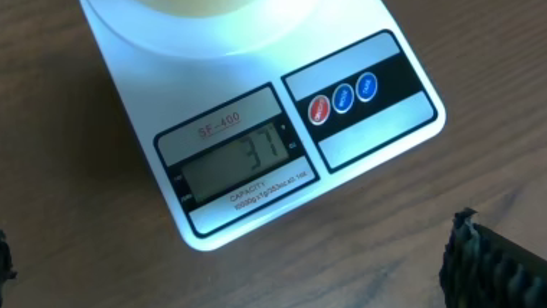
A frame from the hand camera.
> Is the closest approach of the TCP's axis to the display located at (241, 155) within 0.027 m?
no
> What's the remaining forward stroke to the display located at (241, 155)?
around 0.124 m
